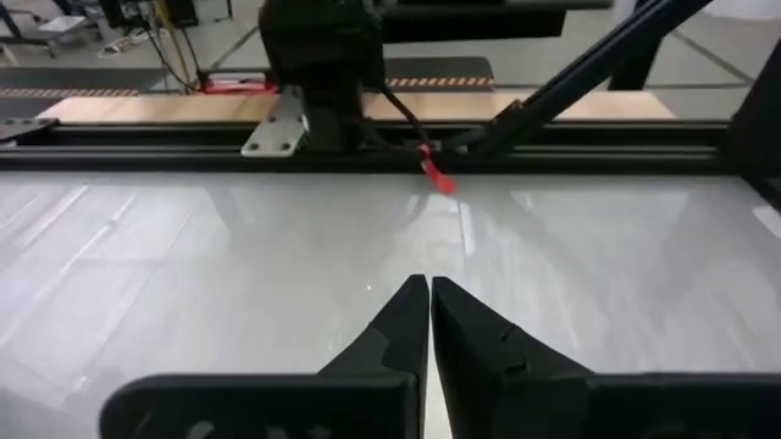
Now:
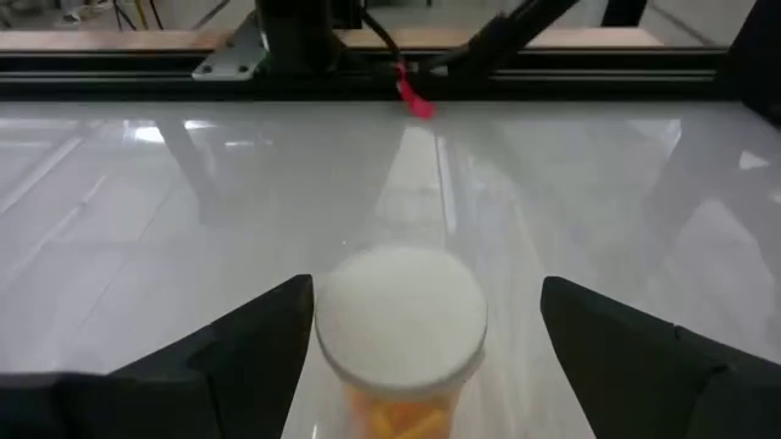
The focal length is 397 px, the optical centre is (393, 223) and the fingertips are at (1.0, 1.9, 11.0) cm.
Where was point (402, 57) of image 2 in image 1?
[424, 134]
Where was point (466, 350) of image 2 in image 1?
out of view
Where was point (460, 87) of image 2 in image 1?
[480, 163]
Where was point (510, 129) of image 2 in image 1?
[527, 200]
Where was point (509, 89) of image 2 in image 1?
[526, 164]
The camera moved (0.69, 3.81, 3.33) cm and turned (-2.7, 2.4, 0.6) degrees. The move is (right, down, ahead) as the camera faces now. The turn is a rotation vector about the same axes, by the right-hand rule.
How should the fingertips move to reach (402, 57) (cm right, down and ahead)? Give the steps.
Match in image 1: (424, 134)
Lens distortion: small
With the camera's turn undone = (424, 134) rotated by (2.7, -2.4, -0.6) degrees = (407, 114)
Shift in y = 114 - 57 = 57 px
Pixels from centre = 114 - 223 = -109 px
Depth = (focal length * move down - pixels from centre * move ahead) / shift = (397 * 3.81 - (-109) * 3.33) / 57 = (1512.57 - (-362.97)) / 57 = 1875.54 / 57 = 32.9 cm
Right of the camera = (x - centre x) * depth / focal length = (402 - 393) * 32.9 / 397 = 0.7 cm
Down from the camera = (y - centre y) * depth / focal length = (57 - 223) * 32.9 / 397 = -13.8 cm
Offset = (right, down, depth) - fingertips = (0.7, -13.8, 32.9) - (1.0, 1.9, 11.0) = (-0.3, -15.7, 21.9) cm
Between the fingers? no
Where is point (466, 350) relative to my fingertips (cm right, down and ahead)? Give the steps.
Match in image 1: out of view, so can't triangulate
Depth ≈ 9.6 cm
Right of the camera = (x - centre x) * depth / focal length = (466 - 393) * 9.6 / 397 = 1.8 cm
Down from the camera = (y - centre y) * depth / focal length = (350 - 223) * 9.6 / 397 = 3.1 cm
Offset = (right, down, depth) - fingertips = (1.8, 3.1, 9.6) - (1.0, 1.9, 11.0) = (0.8, 1.2, -1.4) cm
Between the fingers? yes
